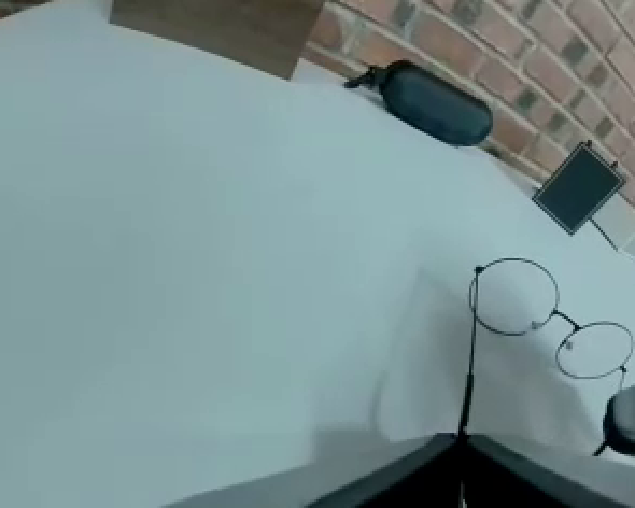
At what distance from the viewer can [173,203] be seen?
180mm

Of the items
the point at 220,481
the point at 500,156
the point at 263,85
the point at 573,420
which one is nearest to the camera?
the point at 220,481

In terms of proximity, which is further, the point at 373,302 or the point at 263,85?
the point at 263,85

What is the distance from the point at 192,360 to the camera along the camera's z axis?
12.9cm

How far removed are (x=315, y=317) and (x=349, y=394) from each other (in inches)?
1.60

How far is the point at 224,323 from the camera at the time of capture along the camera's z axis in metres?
0.144

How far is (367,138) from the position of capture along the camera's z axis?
0.319 metres

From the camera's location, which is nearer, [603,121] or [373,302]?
[373,302]

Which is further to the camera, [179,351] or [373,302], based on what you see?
[373,302]

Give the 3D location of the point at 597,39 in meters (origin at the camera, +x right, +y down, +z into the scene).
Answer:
(0.406, -0.373, 0.342)

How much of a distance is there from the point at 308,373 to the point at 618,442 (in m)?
0.139

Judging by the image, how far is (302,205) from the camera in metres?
0.215

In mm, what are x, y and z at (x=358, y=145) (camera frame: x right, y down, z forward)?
(34, -101, 301)

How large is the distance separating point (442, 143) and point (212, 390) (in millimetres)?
403

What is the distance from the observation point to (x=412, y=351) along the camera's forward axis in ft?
0.531

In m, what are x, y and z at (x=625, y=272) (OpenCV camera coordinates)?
(0.531, 0.026, 0.398)

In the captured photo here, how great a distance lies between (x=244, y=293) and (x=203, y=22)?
0.288 metres

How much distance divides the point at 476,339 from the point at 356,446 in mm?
107

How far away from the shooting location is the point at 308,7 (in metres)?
0.286

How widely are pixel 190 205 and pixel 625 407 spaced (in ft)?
0.761

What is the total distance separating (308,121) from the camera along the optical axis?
0.976ft

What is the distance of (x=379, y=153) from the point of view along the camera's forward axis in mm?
307

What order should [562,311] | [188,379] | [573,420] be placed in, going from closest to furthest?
[188,379]
[573,420]
[562,311]
